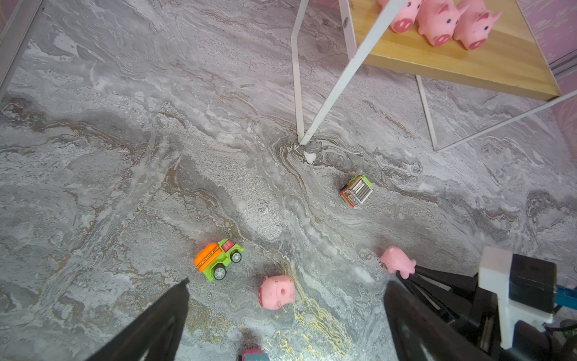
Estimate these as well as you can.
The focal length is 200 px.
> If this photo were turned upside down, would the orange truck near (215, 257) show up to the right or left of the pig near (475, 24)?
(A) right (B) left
A
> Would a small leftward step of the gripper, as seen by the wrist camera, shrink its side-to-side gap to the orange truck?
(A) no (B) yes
B
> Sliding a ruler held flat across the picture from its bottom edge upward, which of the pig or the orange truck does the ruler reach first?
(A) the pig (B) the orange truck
B
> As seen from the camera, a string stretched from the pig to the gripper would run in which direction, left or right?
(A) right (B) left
B
